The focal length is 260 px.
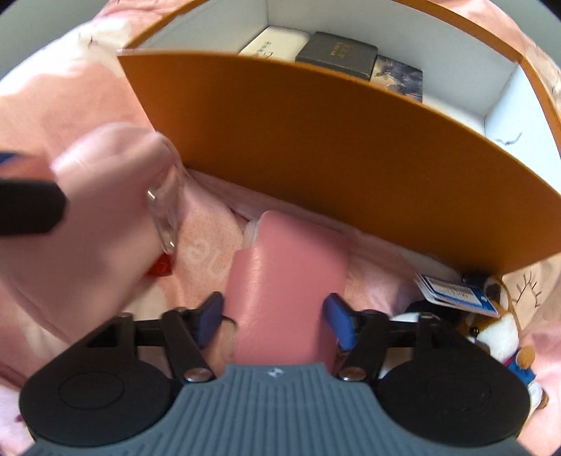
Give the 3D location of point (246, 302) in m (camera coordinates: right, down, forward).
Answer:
(-0.015, 0.034, 0.130)

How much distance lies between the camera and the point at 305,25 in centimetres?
23.2

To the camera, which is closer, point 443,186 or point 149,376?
point 149,376

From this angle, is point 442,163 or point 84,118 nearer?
point 442,163

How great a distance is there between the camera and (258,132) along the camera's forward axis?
133 mm

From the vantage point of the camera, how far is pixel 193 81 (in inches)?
4.40

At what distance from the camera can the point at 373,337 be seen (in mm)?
73

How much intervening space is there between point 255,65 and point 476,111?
0.30m

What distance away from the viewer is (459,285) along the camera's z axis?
147mm

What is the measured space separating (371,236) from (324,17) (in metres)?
0.25

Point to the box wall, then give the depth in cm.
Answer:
[315, 140], 12.0 cm

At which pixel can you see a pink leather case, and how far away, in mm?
(288, 266), 137 mm

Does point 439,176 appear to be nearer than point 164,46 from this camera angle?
Yes

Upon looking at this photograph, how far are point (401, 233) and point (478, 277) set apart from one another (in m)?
0.07

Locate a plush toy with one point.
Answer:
[497, 336]

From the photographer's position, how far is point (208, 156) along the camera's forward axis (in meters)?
0.18

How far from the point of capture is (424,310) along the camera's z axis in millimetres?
149

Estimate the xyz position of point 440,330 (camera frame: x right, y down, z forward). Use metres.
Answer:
(0.055, 0.031, 0.071)

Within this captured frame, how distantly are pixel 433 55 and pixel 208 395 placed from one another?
330 millimetres

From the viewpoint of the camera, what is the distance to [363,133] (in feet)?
0.34
